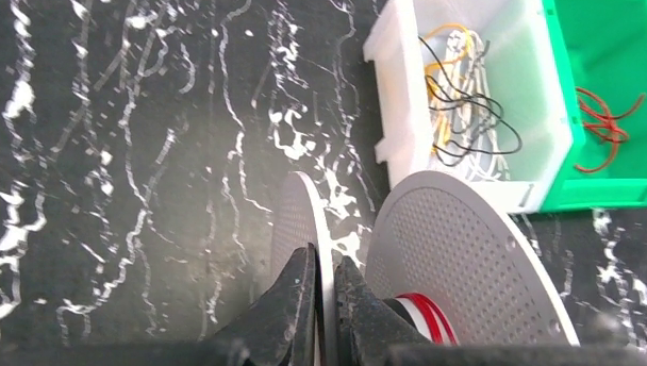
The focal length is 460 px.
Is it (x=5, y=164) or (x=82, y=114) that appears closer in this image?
(x=5, y=164)

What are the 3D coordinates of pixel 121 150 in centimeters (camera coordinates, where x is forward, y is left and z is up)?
(32.5, 14.0, 2.2)

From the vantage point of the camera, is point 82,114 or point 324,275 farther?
point 82,114

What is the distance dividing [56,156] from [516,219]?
0.35 m

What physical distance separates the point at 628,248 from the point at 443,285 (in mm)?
322

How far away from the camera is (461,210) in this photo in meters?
0.18

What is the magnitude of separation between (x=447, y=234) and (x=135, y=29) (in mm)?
288

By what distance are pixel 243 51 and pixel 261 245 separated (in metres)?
0.15

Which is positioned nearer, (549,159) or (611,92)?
(549,159)

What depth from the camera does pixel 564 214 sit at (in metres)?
0.40

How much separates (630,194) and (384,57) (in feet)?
0.77

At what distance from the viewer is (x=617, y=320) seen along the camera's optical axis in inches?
15.11

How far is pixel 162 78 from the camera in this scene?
346 mm

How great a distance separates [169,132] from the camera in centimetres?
33.6

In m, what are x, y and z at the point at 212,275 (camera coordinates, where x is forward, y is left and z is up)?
(0.315, 0.076, -0.064)

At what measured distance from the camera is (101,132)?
325 millimetres

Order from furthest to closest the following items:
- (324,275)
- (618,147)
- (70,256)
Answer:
(618,147)
(70,256)
(324,275)

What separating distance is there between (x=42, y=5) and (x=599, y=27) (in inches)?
17.93

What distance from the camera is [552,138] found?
1.083ft

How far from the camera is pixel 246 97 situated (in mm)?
358

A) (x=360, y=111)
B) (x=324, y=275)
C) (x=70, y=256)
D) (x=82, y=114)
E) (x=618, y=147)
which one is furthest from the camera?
(x=618, y=147)

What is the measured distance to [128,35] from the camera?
0.35m

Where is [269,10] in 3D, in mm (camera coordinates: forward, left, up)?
(385, 44, 141)
